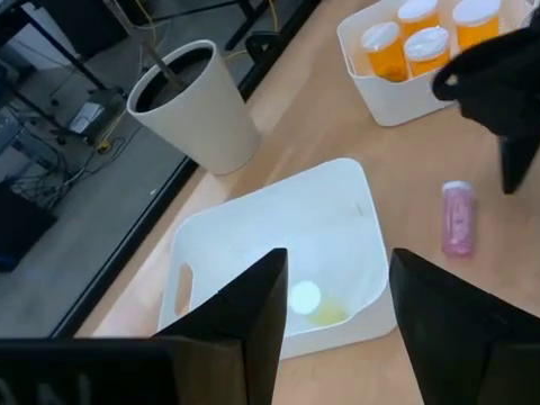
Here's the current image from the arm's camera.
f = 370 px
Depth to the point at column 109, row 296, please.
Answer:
19.6 inches.
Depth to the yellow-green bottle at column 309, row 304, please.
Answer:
10.5 inches.
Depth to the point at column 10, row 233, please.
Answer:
103.8 inches.
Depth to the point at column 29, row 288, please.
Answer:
93.7 inches.
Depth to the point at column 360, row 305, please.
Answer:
12.3 inches.
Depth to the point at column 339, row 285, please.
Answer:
13.1 inches.
